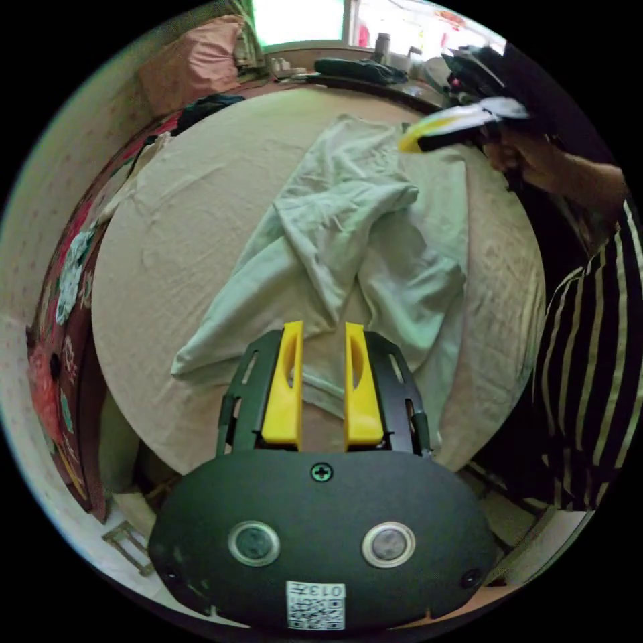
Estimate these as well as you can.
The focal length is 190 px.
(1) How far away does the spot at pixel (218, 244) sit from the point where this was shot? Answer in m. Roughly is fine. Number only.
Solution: 0.18
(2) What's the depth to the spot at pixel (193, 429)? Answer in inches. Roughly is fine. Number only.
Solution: 6
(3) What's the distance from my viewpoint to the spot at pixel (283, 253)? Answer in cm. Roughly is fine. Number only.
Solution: 16
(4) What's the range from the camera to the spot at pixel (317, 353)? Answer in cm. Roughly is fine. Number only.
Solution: 16
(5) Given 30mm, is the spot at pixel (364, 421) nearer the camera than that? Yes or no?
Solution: no
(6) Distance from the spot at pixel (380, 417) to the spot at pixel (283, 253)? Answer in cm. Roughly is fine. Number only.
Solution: 15
